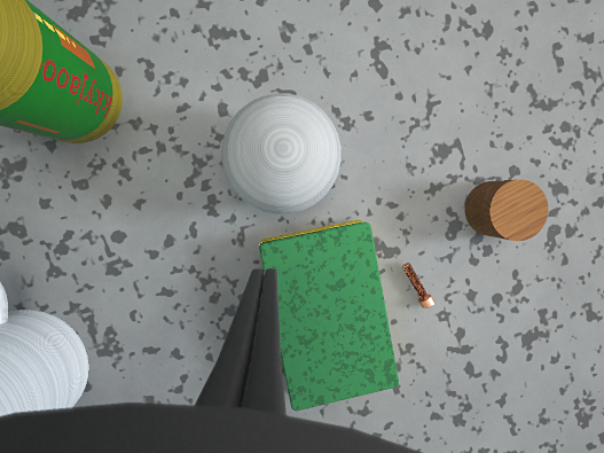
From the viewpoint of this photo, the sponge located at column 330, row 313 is 0.24 m away.
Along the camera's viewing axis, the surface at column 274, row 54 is 0.24 m out.
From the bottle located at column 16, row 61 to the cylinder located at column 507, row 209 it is 0.25 m.
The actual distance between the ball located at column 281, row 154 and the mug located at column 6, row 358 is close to 0.17 m.
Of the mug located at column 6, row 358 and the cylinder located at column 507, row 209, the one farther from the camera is the cylinder.
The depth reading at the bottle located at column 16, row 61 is 0.14 m.
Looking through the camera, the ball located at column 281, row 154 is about 0.18 m away.
